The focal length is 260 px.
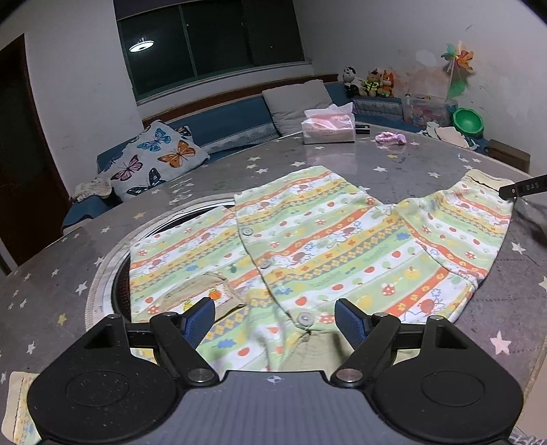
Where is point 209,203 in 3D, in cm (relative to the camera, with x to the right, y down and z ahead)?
(-11.0, -6.1, 40.5)

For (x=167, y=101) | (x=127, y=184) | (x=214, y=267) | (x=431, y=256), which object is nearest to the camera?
(x=431, y=256)

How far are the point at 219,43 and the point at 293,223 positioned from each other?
2.77m

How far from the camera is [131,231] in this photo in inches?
15.21

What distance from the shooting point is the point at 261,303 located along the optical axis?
202 mm

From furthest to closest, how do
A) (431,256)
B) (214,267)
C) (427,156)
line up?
(427,156), (214,267), (431,256)

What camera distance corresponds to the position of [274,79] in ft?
7.72

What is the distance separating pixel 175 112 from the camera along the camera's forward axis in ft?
5.93

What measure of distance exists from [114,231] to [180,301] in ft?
0.92

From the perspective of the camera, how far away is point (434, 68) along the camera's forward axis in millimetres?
1344

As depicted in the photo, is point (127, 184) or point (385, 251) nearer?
point (385, 251)

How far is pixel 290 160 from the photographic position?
0.49 metres

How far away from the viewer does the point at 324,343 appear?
156 mm

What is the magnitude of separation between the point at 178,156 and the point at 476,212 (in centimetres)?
150.5

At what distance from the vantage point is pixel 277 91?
1.78 metres

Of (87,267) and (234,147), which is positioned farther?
(234,147)

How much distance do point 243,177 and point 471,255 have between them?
1.284ft

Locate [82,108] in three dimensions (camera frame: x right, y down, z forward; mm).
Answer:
(-1406, -957, 1254)

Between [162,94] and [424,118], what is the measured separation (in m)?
2.22

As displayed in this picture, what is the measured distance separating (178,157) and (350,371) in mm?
1568

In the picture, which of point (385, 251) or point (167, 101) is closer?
point (385, 251)

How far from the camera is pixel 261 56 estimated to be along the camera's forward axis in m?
2.33

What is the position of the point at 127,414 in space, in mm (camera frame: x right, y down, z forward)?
(-33, 38, 39)
